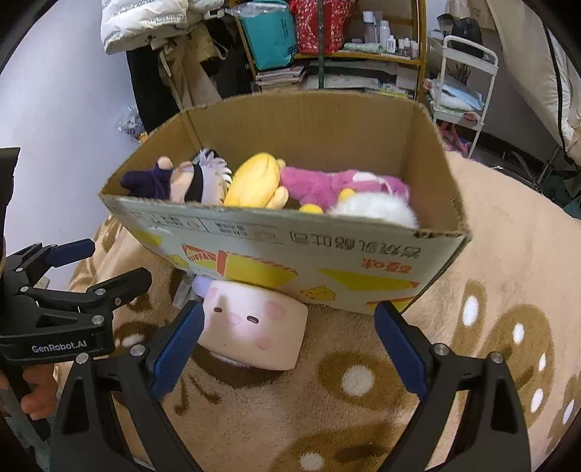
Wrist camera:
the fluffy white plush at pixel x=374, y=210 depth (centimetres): 11.8
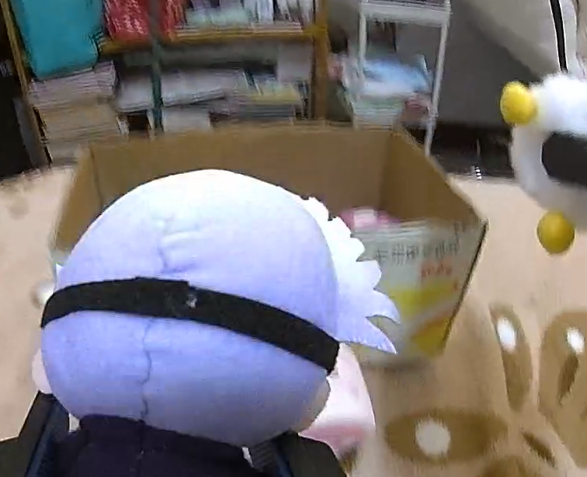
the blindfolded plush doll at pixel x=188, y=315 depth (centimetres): 7.7
